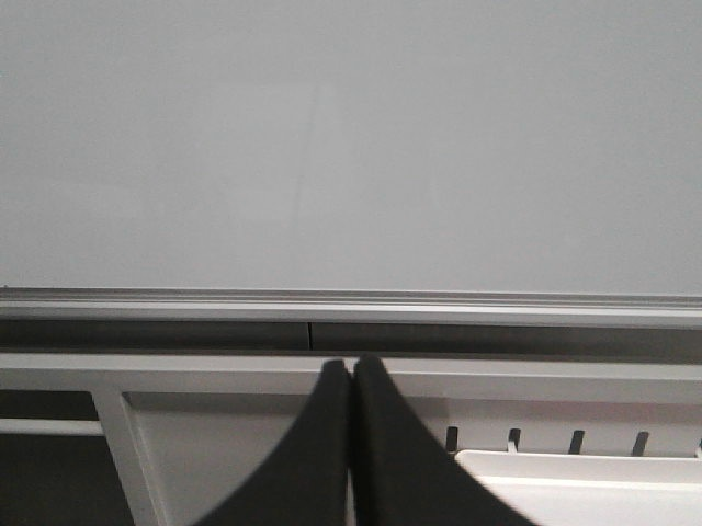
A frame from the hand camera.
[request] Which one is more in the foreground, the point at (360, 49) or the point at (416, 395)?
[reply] the point at (360, 49)
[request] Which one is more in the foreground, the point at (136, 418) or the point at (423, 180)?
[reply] the point at (423, 180)
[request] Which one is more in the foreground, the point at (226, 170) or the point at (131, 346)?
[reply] the point at (226, 170)
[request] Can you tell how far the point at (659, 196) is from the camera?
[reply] 269 mm
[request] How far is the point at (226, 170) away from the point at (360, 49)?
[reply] 89 mm
